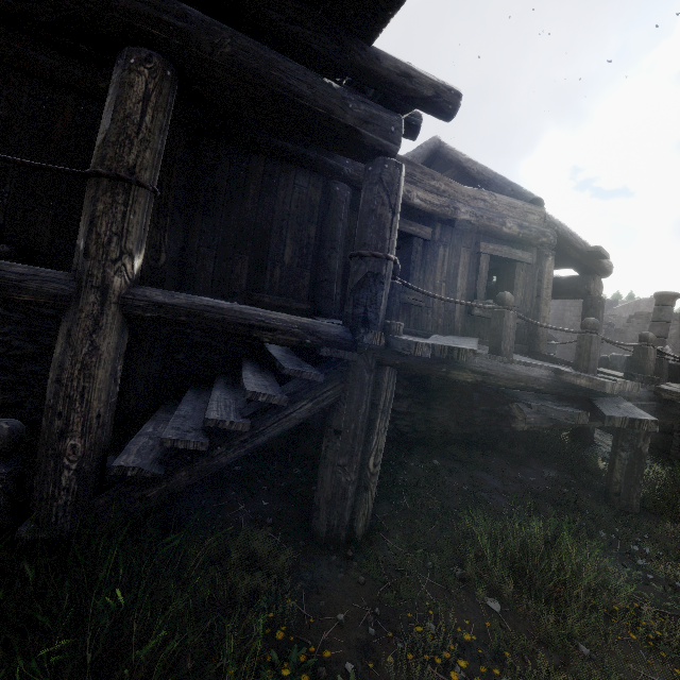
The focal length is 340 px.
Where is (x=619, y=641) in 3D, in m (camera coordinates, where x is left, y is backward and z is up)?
(-2.27, -2.75, -2.44)

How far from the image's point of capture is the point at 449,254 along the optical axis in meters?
6.39

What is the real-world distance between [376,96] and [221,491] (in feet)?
15.3

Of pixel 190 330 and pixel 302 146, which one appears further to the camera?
pixel 302 146

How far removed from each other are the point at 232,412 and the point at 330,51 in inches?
134

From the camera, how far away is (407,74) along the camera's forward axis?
128 inches

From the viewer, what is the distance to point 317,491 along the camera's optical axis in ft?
11.2

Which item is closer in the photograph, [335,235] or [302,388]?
[302,388]

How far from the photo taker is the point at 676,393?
476 centimetres

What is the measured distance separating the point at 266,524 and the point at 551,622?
2.47 metres

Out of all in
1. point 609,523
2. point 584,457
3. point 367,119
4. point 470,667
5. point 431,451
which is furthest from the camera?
point 584,457

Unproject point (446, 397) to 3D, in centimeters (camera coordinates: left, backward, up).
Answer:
(-205, -654, -111)

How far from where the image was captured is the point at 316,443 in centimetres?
525

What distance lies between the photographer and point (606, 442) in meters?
8.51

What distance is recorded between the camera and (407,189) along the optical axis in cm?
590

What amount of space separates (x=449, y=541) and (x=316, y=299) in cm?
368

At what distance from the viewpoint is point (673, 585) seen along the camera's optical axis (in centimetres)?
354

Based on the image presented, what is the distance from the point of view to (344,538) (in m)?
3.38

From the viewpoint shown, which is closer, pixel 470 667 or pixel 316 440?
pixel 470 667

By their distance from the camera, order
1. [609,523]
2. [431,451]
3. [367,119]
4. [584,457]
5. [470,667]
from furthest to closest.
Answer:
[584,457] > [431,451] > [609,523] > [367,119] > [470,667]

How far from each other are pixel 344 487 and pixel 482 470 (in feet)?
11.2

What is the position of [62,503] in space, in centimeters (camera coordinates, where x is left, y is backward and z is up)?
(211, -258, -124)

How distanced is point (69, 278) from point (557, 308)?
36491 millimetres
